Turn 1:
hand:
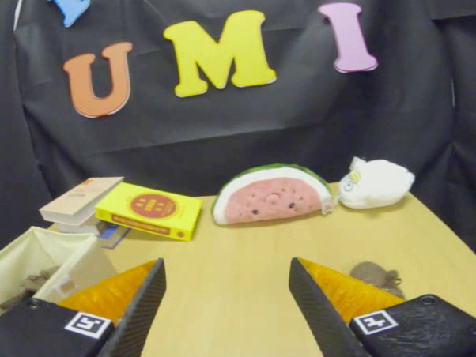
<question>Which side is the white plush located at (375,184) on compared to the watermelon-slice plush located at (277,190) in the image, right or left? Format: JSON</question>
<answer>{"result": "right"}</answer>
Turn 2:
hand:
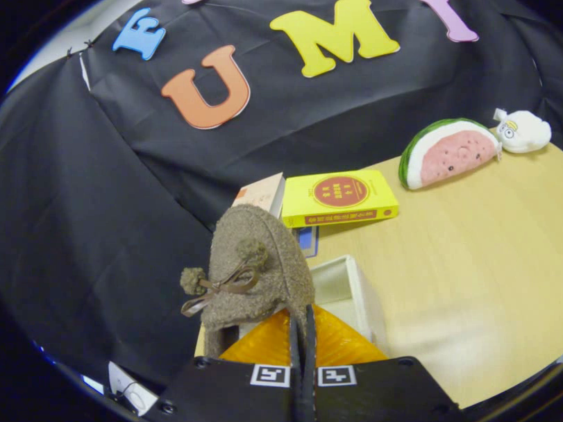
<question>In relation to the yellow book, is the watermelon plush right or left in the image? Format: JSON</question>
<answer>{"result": "right"}</answer>
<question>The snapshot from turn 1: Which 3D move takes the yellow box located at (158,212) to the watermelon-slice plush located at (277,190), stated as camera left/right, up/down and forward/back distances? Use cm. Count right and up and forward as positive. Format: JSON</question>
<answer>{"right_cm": 30, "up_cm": 7, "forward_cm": -2}</answer>
